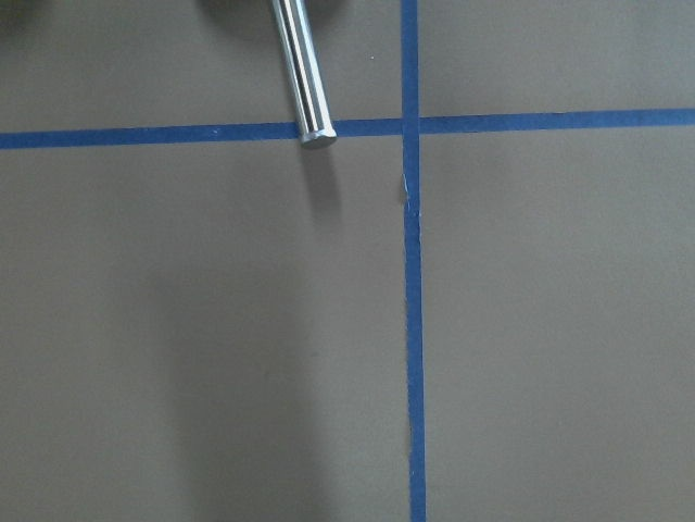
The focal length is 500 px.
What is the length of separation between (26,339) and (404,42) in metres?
0.297

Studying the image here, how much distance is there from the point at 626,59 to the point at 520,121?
7.1 cm

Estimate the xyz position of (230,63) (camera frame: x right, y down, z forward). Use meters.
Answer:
(-0.071, -0.118, 0.302)

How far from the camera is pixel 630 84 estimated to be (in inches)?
11.69

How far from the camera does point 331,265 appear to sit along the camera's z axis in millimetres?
308

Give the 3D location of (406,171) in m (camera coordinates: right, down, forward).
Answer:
(0.035, -0.053, 0.304)

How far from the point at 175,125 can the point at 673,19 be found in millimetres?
303

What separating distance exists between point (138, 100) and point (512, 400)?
0.293 metres

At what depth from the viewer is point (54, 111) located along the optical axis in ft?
1.005

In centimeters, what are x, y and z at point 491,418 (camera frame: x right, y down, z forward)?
(8.8, 9.8, 31.2)

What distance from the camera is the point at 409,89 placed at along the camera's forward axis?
0.985 feet

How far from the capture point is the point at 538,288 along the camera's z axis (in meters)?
0.306

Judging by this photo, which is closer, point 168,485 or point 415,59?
point 415,59

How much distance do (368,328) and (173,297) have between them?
0.123m

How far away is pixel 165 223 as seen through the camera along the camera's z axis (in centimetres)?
30.9

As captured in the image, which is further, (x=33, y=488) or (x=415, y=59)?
(x=33, y=488)

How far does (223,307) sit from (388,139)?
0.144m

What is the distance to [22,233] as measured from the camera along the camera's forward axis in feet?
1.022

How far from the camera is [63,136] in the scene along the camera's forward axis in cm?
30.7

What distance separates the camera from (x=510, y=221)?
0.304 meters
